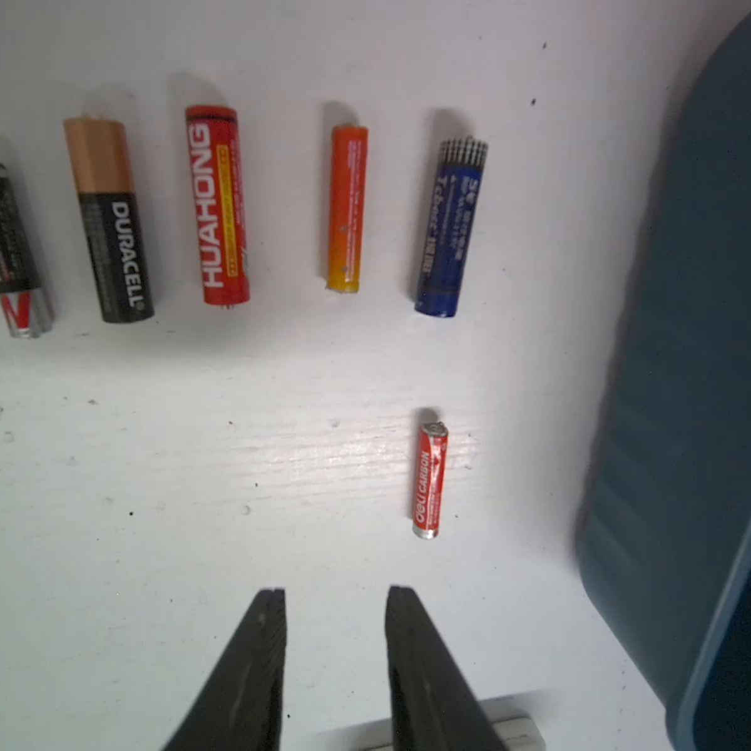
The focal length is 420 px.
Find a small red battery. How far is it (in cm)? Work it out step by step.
Location: (214, 152)
Edge pixels: (195, 207), (242, 204)
Size in the image = √((242 - 195)² + (207 - 204)²) = 47 px
True size ≈ 1.2 cm
Depth = focal length · true size / size in the image = 420 · 1.2 / 47 = 10.7 cm
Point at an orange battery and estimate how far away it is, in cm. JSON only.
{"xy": [348, 168], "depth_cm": 11.5}
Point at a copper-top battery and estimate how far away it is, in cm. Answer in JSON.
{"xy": [97, 147], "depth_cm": 10.3}
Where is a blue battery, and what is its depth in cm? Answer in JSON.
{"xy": [465, 152], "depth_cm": 11.6}
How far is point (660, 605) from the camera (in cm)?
13.2
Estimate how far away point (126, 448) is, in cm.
14.1
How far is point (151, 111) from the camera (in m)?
0.112
